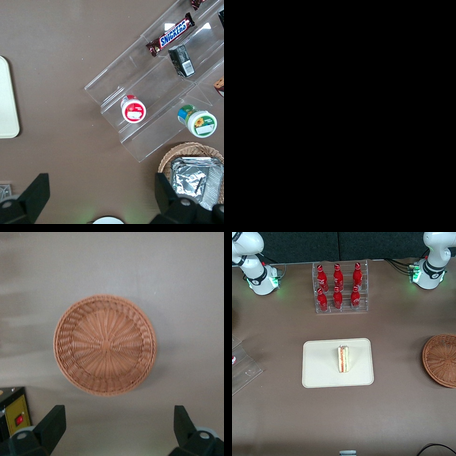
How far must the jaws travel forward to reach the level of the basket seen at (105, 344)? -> Close to 407 mm.
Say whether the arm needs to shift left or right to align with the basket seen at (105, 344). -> It's left for the basket seen at (105, 344).
